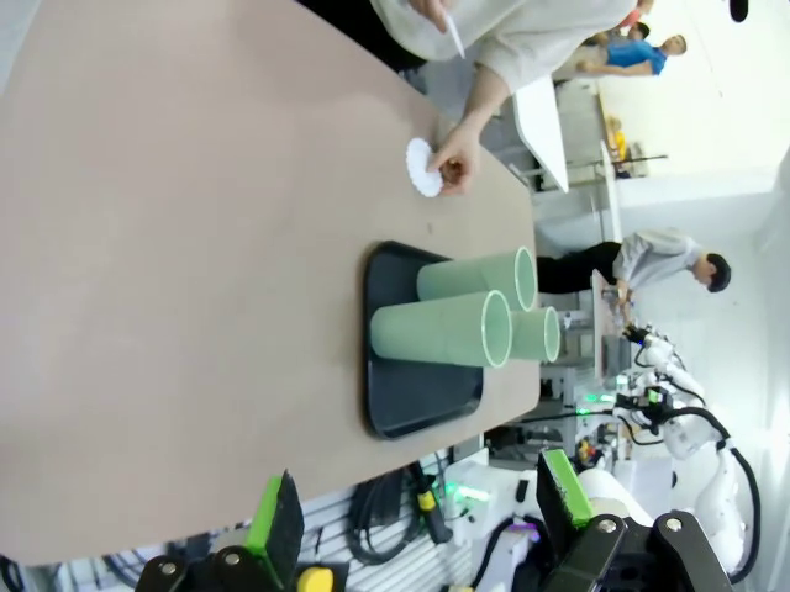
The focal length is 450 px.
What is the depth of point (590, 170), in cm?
368.3
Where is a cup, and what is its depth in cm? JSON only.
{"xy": [464, 329], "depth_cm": 47.4}
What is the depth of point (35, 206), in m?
0.246
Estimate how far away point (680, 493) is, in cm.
403.9
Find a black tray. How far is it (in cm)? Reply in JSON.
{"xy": [412, 397], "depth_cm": 63.0}
